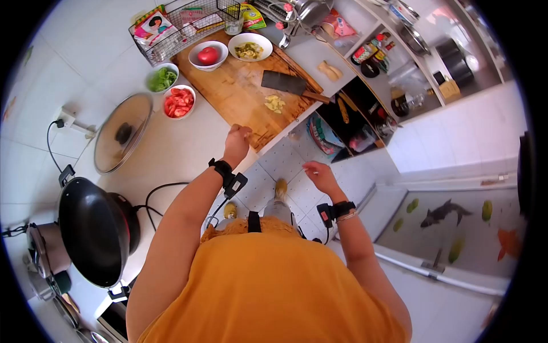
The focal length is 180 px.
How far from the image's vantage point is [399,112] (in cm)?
72.3

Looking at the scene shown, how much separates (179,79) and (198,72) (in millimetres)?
80

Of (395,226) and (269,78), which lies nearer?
(269,78)

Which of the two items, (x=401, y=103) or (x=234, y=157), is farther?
(x=401, y=103)

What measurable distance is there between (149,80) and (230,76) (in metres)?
0.316

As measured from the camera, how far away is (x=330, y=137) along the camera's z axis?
1.140m

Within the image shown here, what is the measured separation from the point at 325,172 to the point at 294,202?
939mm

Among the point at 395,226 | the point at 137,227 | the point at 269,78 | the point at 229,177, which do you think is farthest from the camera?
the point at 395,226

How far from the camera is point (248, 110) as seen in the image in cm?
59.2

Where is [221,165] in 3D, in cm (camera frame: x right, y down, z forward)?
(-10.4, -2.6, 41.6)

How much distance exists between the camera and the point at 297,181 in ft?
4.476

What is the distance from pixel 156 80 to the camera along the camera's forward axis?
0.487 m

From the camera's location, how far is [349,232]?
1.253 feet

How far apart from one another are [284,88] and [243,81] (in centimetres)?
16.0

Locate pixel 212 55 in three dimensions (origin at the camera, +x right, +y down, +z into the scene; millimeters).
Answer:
(-192, -444, 516)

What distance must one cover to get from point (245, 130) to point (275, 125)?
15.8cm

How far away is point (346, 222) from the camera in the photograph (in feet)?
1.321

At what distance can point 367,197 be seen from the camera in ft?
4.716

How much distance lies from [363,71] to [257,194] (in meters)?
1.097

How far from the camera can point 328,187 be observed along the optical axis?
445mm

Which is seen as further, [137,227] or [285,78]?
[285,78]

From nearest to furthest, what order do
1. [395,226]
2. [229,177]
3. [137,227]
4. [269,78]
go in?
[229,177] < [137,227] < [269,78] < [395,226]

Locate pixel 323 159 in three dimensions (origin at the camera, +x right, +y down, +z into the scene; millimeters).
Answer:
(502, -140, 1435)
